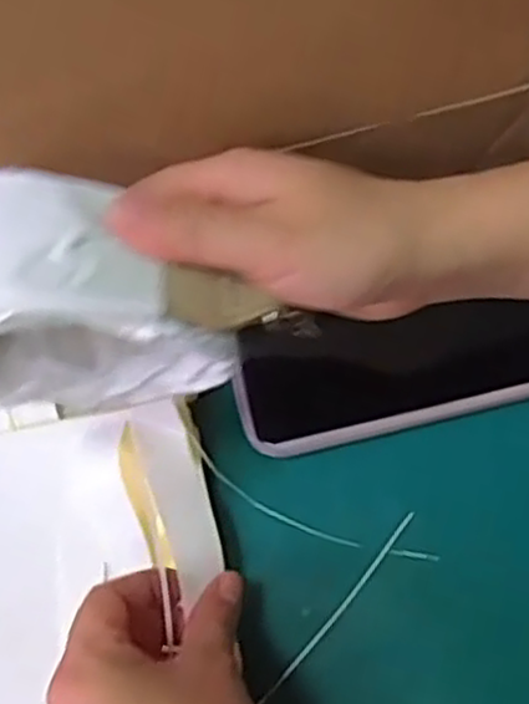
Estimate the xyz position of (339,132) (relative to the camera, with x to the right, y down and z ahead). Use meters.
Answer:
(0.031, -0.090, 0.346)

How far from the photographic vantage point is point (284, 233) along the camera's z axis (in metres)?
0.273

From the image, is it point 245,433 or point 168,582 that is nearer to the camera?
point 168,582

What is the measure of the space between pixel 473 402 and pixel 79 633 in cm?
19.2

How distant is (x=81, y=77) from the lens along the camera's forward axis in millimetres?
310

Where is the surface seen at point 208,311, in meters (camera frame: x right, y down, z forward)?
(-0.018, -0.014, 0.286)

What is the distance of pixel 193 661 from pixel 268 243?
15.5cm

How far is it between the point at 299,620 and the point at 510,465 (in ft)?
0.380

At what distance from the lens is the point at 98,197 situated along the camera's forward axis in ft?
0.913

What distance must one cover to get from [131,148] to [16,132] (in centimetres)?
4.2

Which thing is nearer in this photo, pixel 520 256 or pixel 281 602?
pixel 520 256

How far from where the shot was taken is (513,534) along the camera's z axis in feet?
1.241

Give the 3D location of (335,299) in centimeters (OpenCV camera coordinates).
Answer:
(2.4, -1.8, 28.5)

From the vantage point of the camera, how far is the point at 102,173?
1.147 ft

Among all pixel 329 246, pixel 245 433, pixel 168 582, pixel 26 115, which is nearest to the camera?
pixel 329 246

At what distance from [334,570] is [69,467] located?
0.428 ft

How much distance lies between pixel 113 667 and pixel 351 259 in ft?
0.526

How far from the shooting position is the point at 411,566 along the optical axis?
1.250ft

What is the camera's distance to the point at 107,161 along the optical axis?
0.344m

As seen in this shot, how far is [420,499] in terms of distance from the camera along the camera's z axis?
15.35 inches

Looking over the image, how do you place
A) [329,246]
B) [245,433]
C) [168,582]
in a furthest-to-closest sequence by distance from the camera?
1. [245,433]
2. [168,582]
3. [329,246]

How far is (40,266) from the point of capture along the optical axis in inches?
10.57

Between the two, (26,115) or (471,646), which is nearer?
(26,115)
